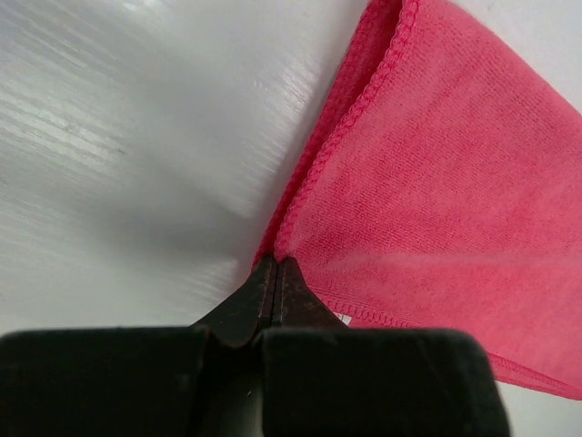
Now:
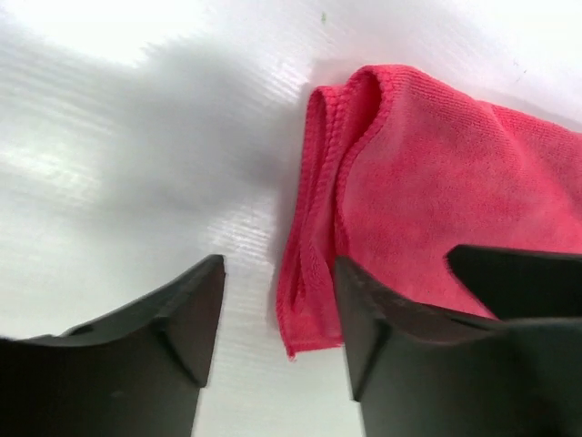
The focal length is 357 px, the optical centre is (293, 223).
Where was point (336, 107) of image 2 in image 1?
moved
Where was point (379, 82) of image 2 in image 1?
moved
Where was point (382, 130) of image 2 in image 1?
moved
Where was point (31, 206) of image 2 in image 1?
[125, 266]
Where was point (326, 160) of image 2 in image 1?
moved
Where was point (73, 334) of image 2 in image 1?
on the gripper
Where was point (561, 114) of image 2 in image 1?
out of view
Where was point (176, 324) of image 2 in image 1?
on the gripper
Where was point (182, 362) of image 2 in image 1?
on the gripper
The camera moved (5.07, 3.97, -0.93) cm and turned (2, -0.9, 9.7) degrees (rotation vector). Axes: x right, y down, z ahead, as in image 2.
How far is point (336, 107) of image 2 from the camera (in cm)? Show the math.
Match in image 1: it moved, so can't triangulate
Depth by eye ≈ 15.1 cm
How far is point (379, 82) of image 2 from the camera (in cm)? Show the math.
Match in image 1: it moved, so can't triangulate
Depth by eye ≈ 14.6 cm
